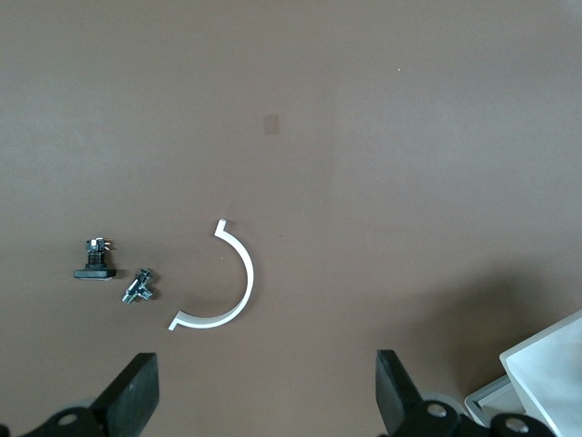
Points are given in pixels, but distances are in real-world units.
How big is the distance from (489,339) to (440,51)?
47.6cm

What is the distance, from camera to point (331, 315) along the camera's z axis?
60.6 cm

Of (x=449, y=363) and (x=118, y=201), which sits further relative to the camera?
(x=449, y=363)

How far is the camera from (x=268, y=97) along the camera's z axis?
0.567m

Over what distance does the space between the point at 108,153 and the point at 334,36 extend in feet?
1.286

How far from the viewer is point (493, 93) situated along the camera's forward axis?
574mm

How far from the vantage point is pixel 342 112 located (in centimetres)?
57.2

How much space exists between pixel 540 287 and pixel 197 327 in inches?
22.41

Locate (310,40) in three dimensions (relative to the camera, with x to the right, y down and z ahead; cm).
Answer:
(2.9, -27.0, 55.9)

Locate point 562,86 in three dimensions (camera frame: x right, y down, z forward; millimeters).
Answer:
(427, -208, 574)

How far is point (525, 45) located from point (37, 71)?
74.7 centimetres

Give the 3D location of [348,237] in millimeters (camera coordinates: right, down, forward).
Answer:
(92, 31, 593)

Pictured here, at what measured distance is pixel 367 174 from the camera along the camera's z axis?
0.583 m

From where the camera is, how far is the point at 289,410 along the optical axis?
0.622 metres

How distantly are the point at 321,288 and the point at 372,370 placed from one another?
16.8 cm

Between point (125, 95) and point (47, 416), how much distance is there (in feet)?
1.783

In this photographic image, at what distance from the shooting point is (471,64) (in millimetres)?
568

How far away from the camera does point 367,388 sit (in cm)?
62.1

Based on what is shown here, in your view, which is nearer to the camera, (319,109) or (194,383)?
(319,109)

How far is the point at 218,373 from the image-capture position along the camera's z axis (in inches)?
24.10

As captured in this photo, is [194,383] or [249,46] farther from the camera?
[194,383]
